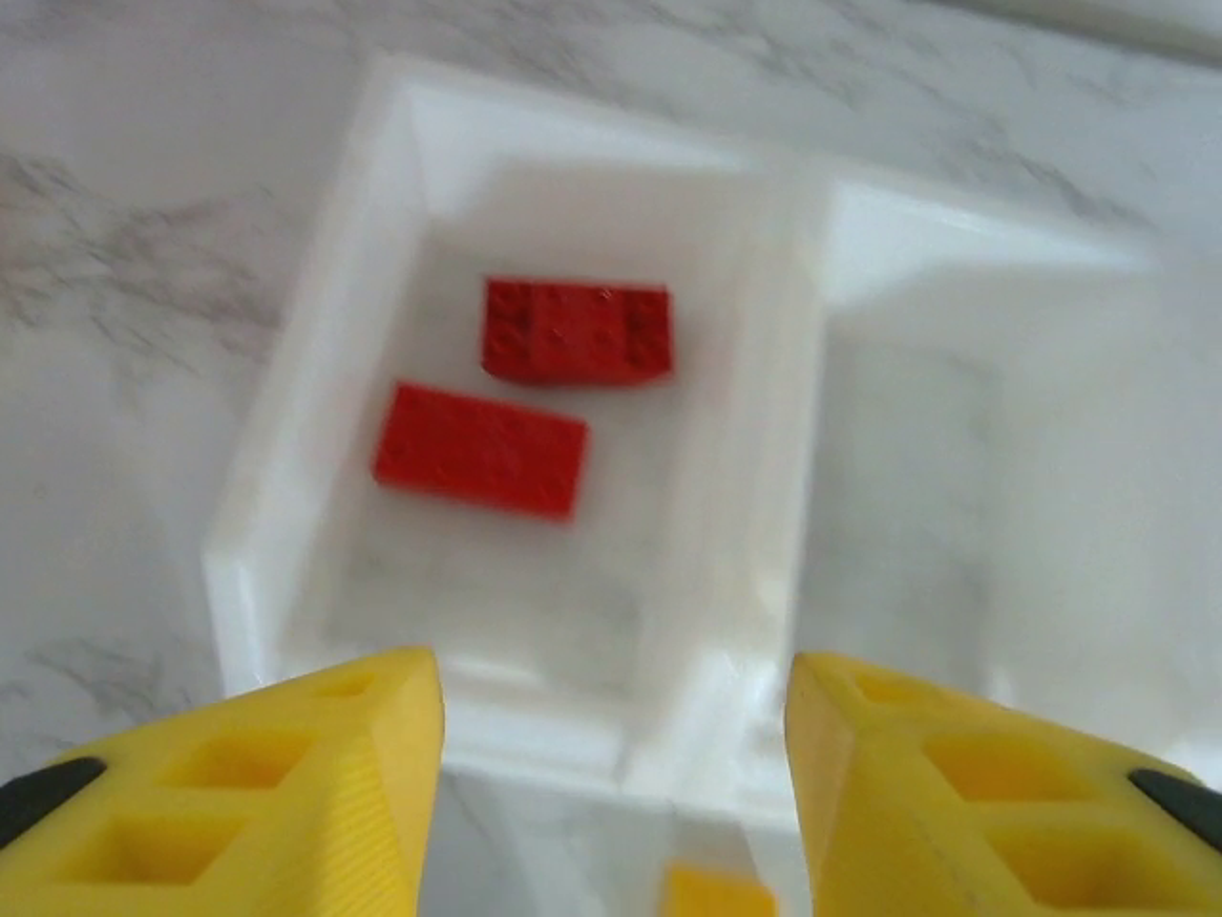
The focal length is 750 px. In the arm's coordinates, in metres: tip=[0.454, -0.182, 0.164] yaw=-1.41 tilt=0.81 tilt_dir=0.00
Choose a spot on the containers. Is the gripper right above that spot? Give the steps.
Containers: pixel (497, 717)
Going straight down, the gripper lands at: (541, 677)
Gap right in the picture: about -0.014 m
Gap up in the picture: about -0.009 m
Picture right, in the arm's axes = (cos(yaw), sin(yaw)) = (cos(-1.41), sin(-1.41)) = (0.160, -0.987)
Picture up, in the arm's axes = (-sin(yaw), cos(yaw)) = (0.987, 0.160)
Move = gap right * picture right + gap up * picture up = -0.014 * (0.160, -0.987) + (-0.009) * (0.987, 0.160) = (-0.011, 0.012) m
New position = tip + move = (0.454, -0.182) + (-0.011, 0.012) = (0.443, -0.170) m
Length of the move = sqrt((-0.011)^2 + 0.012^2) = 0.016 m
Lined up (within 0.02 m)? 0.016 < 0.02, so yes
